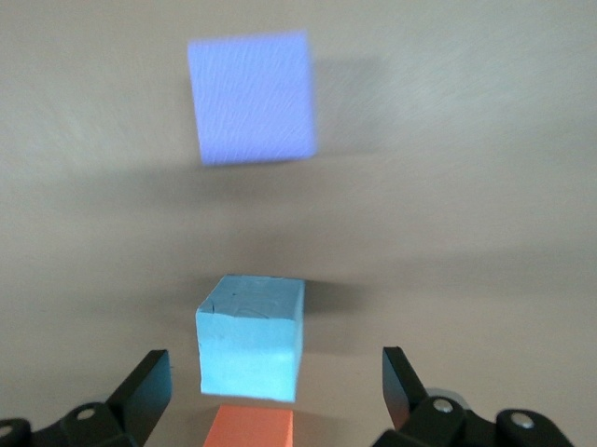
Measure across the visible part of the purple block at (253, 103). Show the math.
Actual size: about 5.9 cm
Opposite edges: (247, 36), (259, 161)
Size in the image = sqrt((259 - 247)^2 + (161 - 36)^2) = 126 px
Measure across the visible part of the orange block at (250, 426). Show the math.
Actual size: about 6.6 cm
Opposite edges: (211, 426), (293, 426)
Size in the image = 293 - 211 = 82 px
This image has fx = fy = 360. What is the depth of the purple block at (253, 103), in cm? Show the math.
Depth = focal length * actual size / size in the image = 360 * 5.9 / 126 = 16.9 cm
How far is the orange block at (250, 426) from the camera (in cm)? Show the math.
Depth = focal length * actual size / size in the image = 360 * 6.6 / 82 = 29.0 cm
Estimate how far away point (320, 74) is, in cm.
23.1
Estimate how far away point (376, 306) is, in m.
0.270
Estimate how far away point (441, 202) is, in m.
0.246
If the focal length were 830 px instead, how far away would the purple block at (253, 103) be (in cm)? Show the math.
Depth = focal length * actual size / size in the image = 830 * 5.9 / 126 = 38.9 cm
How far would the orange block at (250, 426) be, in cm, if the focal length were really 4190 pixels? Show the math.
Depth = focal length * actual size / size in the image = 4190 * 6.6 / 82 = 337.2 cm
